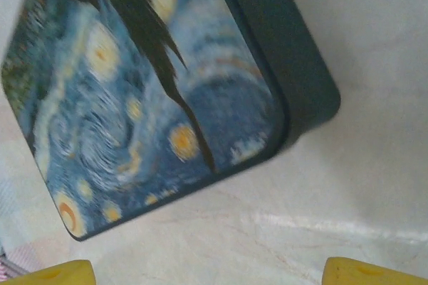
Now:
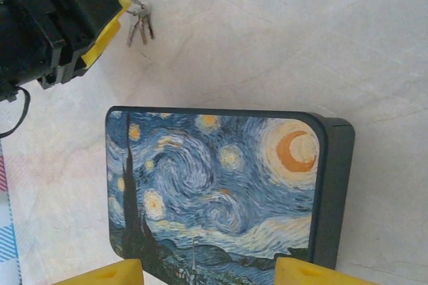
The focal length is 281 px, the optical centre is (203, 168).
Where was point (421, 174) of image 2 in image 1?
out of view
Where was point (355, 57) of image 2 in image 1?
out of view
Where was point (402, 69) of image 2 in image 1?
out of view
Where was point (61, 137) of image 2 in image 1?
out of view
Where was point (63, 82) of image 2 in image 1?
out of view
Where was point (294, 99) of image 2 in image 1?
out of view
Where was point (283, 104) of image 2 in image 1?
out of view
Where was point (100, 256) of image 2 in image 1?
hidden
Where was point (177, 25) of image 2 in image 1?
out of view
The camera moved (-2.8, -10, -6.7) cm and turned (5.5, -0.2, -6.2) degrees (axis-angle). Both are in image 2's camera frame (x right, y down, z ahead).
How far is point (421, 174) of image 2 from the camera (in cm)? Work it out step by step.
Match in image 1: out of view, so can't triangulate
Depth by eye ≈ 16.4 cm
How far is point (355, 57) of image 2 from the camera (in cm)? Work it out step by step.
Match in image 1: out of view, so can't triangulate
Depth by eye ≈ 17.7 cm
